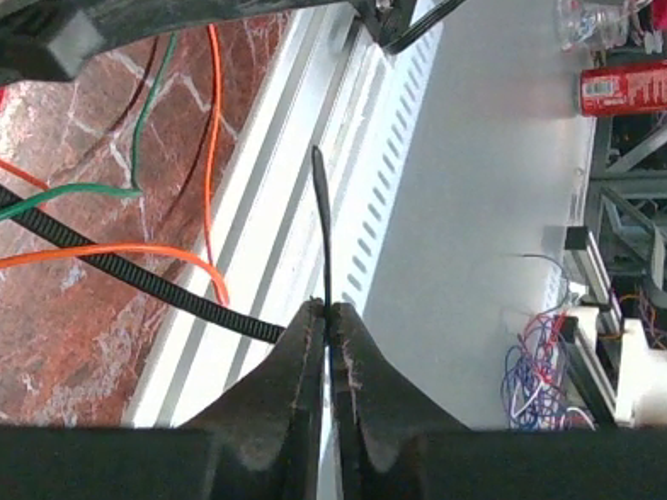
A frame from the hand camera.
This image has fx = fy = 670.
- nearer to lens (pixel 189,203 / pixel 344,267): pixel 189,203
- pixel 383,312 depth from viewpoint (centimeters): 39
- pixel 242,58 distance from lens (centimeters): 29
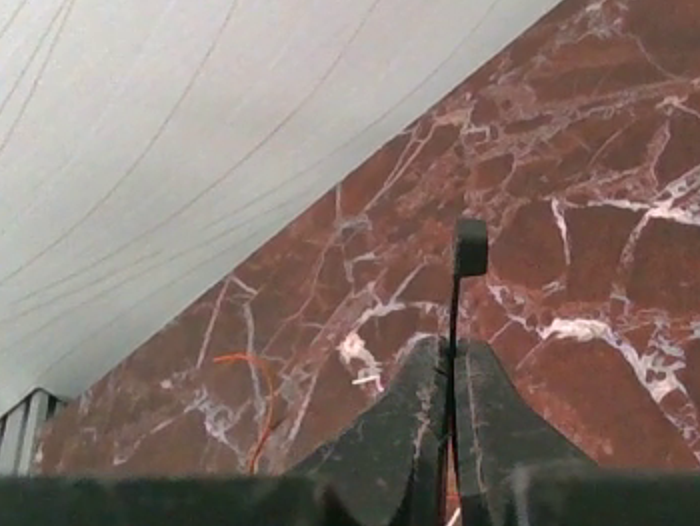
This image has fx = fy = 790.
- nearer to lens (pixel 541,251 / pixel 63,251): pixel 541,251
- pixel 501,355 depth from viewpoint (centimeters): 40
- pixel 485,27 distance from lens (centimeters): 66
